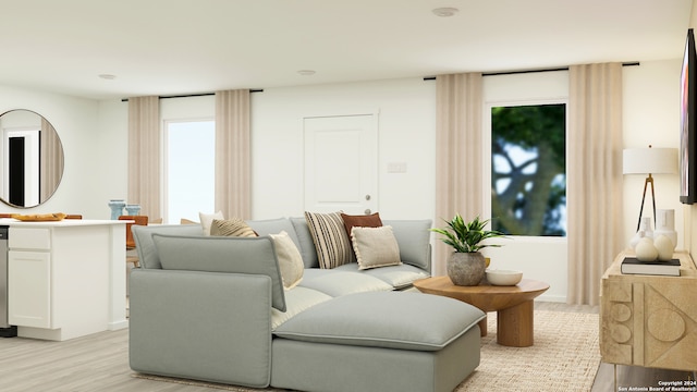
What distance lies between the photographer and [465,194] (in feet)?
24.0

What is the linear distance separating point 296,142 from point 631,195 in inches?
144

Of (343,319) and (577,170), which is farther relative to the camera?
(577,170)

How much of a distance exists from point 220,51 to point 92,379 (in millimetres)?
3344

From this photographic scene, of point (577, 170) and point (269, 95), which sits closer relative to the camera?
point (577, 170)

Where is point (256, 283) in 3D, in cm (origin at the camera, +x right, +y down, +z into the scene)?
(-46, 43, 348)

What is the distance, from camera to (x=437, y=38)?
5.74 meters

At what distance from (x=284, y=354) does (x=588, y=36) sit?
3765 millimetres

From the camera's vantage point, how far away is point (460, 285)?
4676mm

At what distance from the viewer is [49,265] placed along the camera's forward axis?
16.1 ft

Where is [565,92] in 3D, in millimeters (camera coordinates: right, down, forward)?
(2161, -1035, 6992)

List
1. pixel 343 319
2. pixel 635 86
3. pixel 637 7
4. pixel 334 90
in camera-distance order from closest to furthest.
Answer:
pixel 343 319 < pixel 637 7 < pixel 635 86 < pixel 334 90

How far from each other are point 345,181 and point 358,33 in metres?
2.66

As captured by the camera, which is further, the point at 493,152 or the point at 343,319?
the point at 493,152

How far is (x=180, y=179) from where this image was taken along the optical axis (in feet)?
29.2

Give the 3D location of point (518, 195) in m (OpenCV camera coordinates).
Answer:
(1.89, -0.01, 7.79)

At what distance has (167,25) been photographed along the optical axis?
5.31m

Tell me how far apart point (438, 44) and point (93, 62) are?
329 centimetres

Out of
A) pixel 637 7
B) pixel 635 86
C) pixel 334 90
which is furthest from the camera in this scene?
pixel 334 90

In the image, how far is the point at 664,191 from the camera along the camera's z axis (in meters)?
6.57

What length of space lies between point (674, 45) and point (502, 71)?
171 cm

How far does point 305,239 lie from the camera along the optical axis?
5387 millimetres

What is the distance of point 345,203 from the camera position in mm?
7953
